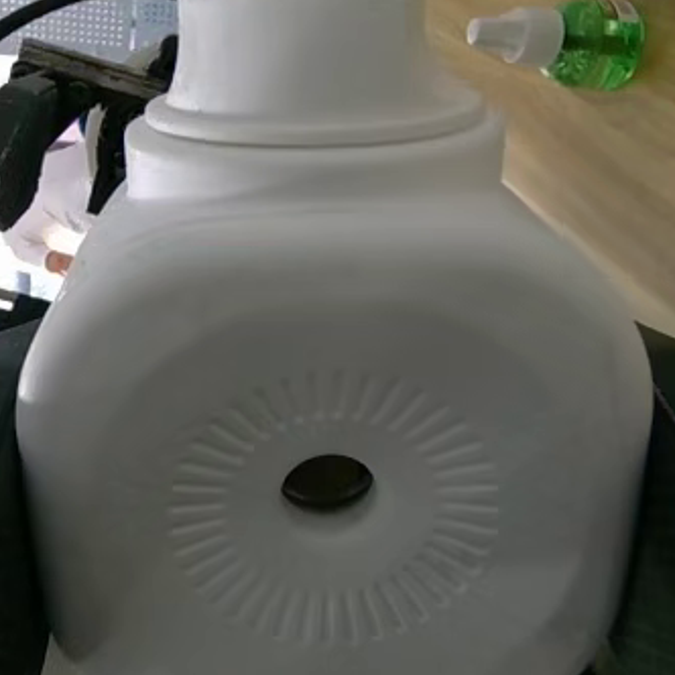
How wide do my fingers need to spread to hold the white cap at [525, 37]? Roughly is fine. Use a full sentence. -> The width across the white cap at [525, 37] works out to 1 inch.
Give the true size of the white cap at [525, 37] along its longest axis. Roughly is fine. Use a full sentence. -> Judging from the image, the white cap at [525, 37] is about 2 inches long.
